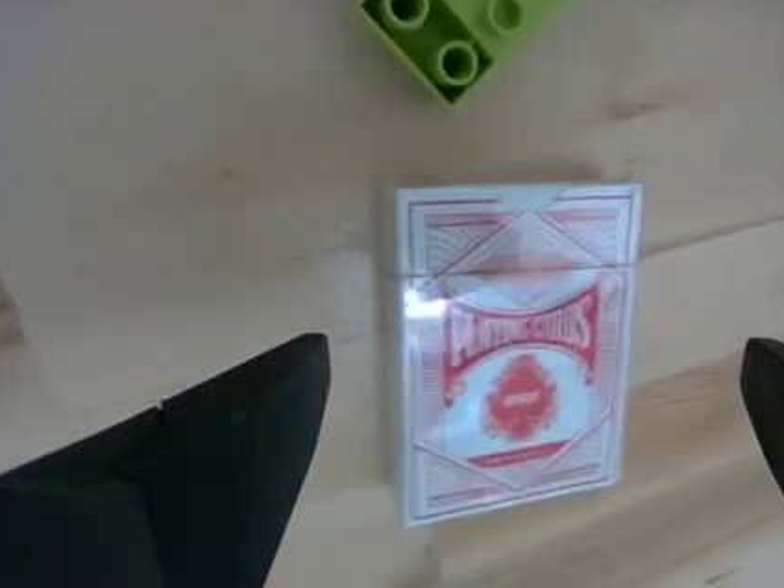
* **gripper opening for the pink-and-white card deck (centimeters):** 7.3
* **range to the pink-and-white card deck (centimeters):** 17.9
